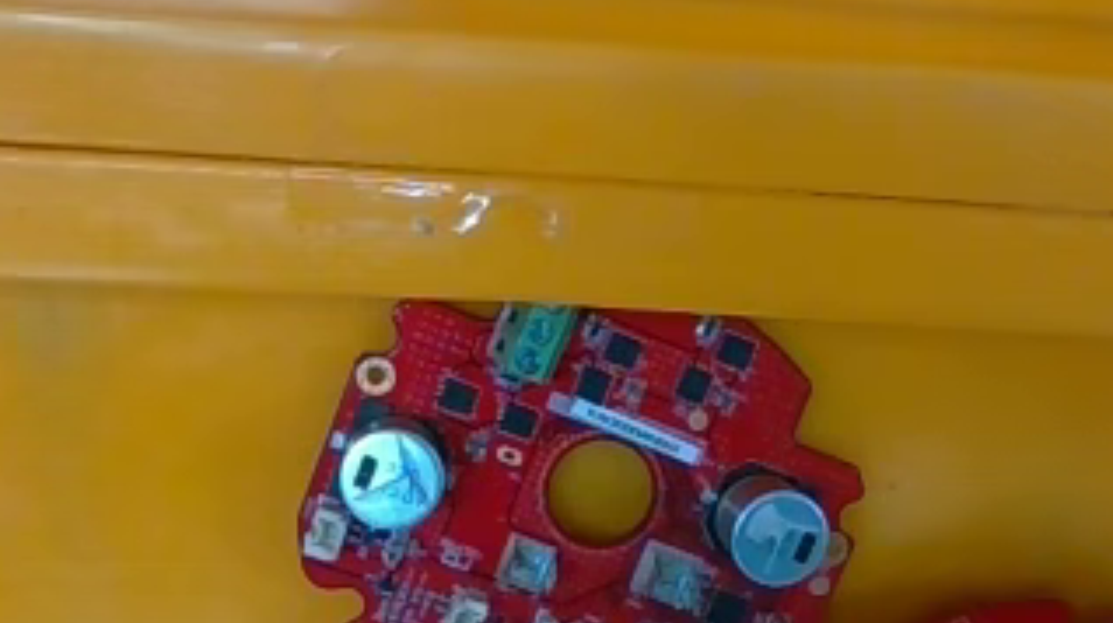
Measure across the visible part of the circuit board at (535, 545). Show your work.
Real span: about 9.2 cm
Endpoints: (302, 531), (840, 564)
Span in the image = sqrt((840 - 302)^2 + (564 - 531)^2) = 539 px
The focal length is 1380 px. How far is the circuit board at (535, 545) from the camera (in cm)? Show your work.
Distance = focal length * real span / span in the image = 1380 * 9.2 / 539 = 23.6 cm
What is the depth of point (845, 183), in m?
0.16
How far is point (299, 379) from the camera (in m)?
0.23
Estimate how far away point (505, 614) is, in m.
0.23
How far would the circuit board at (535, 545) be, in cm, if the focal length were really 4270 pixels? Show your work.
Distance = focal length * real span / span in the image = 4270 * 9.2 / 539 = 72.9 cm
